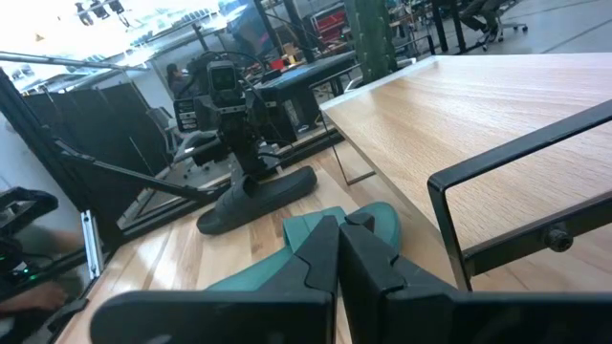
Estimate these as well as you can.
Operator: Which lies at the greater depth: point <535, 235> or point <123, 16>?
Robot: point <123, 16>
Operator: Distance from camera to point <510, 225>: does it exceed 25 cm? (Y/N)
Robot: N
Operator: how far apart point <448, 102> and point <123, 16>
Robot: approximately 410.8 cm
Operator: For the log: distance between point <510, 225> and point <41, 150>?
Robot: approximately 80.7 cm
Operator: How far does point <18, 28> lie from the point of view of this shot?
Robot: approximately 325.1 cm
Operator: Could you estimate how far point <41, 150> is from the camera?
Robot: approximately 62.9 cm
